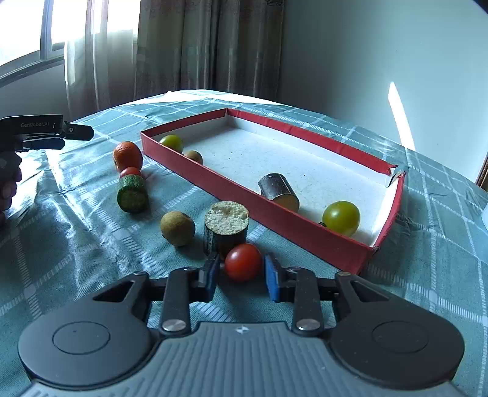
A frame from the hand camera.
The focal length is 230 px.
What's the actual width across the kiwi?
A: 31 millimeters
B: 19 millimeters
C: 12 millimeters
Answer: A: 31 millimeters
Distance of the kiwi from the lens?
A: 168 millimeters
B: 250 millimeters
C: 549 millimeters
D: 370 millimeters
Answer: A: 168 millimeters
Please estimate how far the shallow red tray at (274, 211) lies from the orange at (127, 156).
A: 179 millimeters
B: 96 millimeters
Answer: A: 179 millimeters
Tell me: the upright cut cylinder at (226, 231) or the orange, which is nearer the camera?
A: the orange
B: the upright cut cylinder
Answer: B: the upright cut cylinder
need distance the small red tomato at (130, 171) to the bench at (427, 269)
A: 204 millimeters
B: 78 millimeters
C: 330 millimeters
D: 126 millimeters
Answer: C: 330 millimeters
